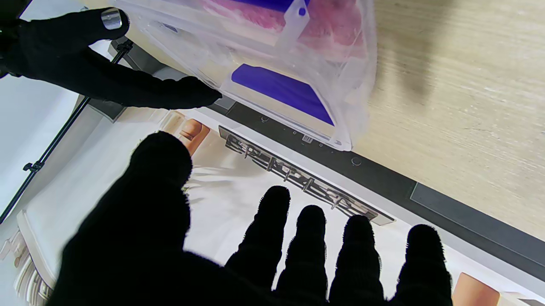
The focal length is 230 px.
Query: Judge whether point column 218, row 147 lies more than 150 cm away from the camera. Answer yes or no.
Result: no
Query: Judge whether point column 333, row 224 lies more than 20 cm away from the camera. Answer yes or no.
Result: yes
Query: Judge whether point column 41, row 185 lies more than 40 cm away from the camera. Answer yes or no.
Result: yes
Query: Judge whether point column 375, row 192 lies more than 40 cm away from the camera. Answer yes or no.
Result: yes
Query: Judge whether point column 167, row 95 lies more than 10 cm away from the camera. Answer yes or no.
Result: yes
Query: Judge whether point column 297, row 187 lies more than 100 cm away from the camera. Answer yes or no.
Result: no
